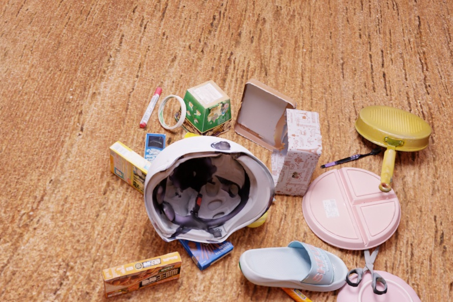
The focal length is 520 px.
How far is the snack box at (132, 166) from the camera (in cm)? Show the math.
Endpoints: (115, 142), (143, 192)
Actual size ≈ 12.9 cm
Apparent size = √((143 - 115)² + (192 - 142)²) = 57 px
Distance from the camera = focal length × actual size / apparent size = 520 × 12.9 / 57 = 117.7 cm
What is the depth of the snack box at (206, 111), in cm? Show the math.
Endpoints: (208, 80), (208, 135)
Actual size ≈ 13.8 cm
Apparent size = 135 - 80 = 55 px
Distance from the camera = focal length × actual size / apparent size = 520 × 13.8 / 55 = 130.5 cm
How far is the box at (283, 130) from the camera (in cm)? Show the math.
Endpoints: (277, 91), (277, 194)
Actual size ≈ 24.4 cm
Apparent size = 194 - 91 = 103 px
Distance from the camera = focal length × actual size / apparent size = 520 × 24.4 / 103 = 123.2 cm
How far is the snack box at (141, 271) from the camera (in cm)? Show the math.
Endpoints: (103, 284), (181, 264)
Actual size ≈ 15.9 cm
Apparent size = √((181 - 103)² + (284 - 264)²) = 81 px
Distance from the camera = focal length × actual size / apparent size = 520 × 15.9 / 81 = 102.1 cm
